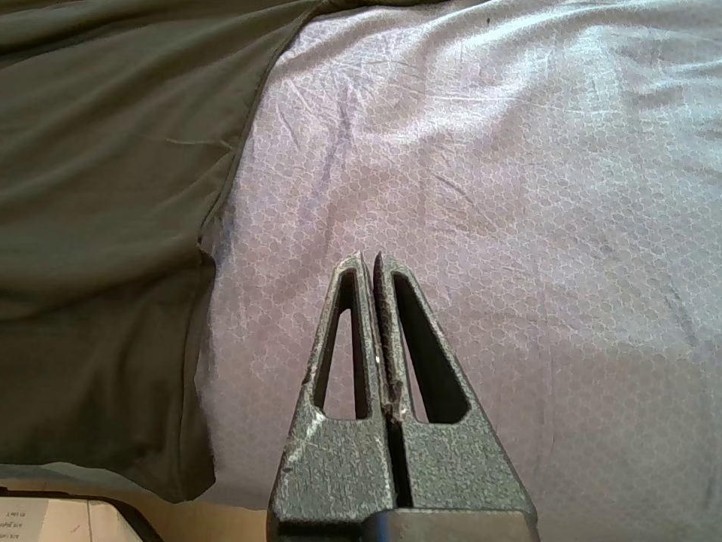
> what is distance of point 423,262 to the camera
[cm] Roughly is fine. Write numbers in words.
Twenty-nine centimetres.
> I'd like to know which is nearer the camera: point 23,517 or point 714,365.
Point 714,365.
> Looking at this photo, what's the depth of point 205,231, in cm? Roughly is fine. Write numbers in words.
Twenty-eight centimetres.
> What is the distance between the camera and point 300,187, in cm? Roughly is fine. Write numbers in words.
Thirty-one centimetres.
> How much distance lies between point 714,365 and point 631,452, point to point, in cm? Roughly is fine. Write numbers in words.
Seven centimetres.
> From this vantage point, how far off is point 591,314, in cm? Roughly is fine. Write numbers in words.
Twenty-nine centimetres.
> Estimate the distance between the camera and point 631,452. [cm] Roughly is fine. Write numbers in words.
Twenty-seven centimetres.
> how far away is point 423,262 from point 205,231
[cm] Roughly is fine. Write numbers in words.
Thirteen centimetres.
